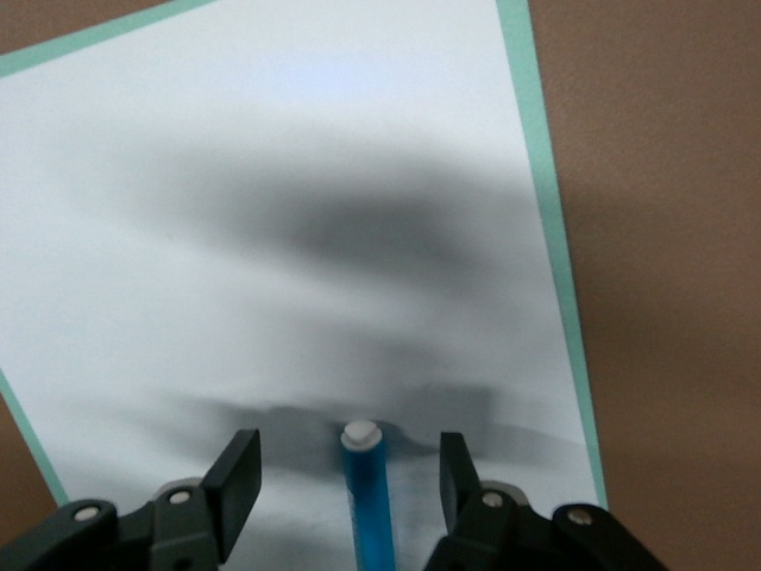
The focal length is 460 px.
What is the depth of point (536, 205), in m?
0.152
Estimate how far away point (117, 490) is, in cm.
19.0
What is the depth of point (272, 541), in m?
0.191
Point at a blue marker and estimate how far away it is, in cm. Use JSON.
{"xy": [365, 499], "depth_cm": 17.1}
